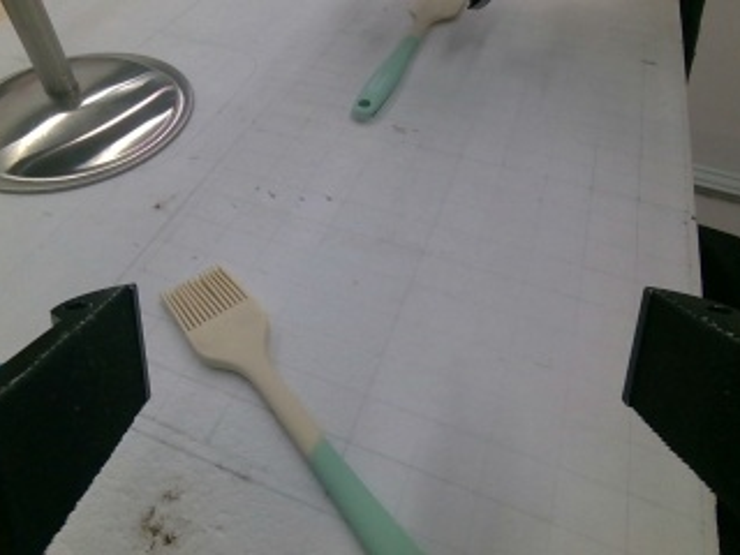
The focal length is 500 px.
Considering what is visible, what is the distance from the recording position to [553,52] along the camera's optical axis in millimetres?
371

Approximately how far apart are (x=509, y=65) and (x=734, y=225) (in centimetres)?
108.1

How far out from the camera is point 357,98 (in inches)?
12.35

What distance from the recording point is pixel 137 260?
230mm

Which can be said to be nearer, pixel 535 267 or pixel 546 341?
pixel 546 341

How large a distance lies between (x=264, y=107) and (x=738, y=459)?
29.8 centimetres

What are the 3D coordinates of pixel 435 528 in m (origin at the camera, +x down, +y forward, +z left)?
(0.082, 0.166, -0.021)

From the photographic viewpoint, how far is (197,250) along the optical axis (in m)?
0.236

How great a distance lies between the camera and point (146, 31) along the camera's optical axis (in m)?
0.374

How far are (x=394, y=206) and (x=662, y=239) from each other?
132mm

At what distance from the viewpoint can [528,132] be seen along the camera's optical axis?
0.306 meters

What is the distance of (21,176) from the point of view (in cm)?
25.6

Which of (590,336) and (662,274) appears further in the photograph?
(662,274)

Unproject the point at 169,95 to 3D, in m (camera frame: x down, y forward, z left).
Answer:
(-0.116, 0.311, 0.128)

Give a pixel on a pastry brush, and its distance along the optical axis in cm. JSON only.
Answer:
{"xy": [250, 359], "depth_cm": 19.6}

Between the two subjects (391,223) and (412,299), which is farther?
(391,223)

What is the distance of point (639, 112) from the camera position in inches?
12.81

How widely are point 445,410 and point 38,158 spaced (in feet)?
0.826
